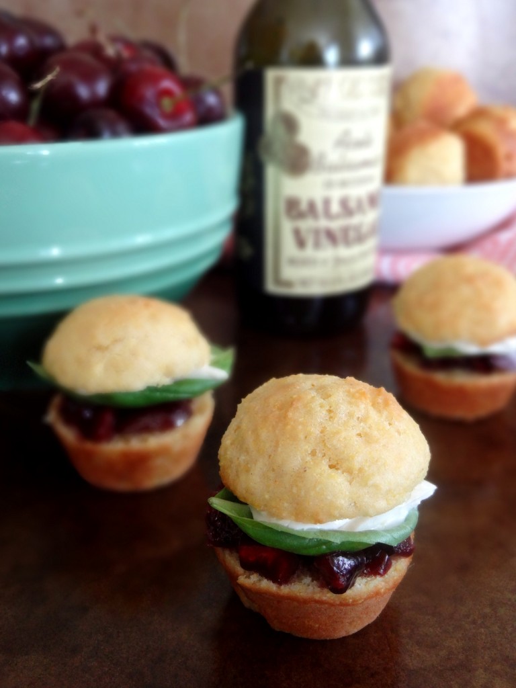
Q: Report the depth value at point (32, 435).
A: 0.336 metres
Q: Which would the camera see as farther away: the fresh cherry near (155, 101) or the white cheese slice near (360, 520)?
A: The fresh cherry
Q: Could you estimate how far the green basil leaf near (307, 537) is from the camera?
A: 0.240 metres
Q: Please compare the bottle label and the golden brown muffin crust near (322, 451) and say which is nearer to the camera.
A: The golden brown muffin crust
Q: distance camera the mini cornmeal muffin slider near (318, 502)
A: 0.238 metres
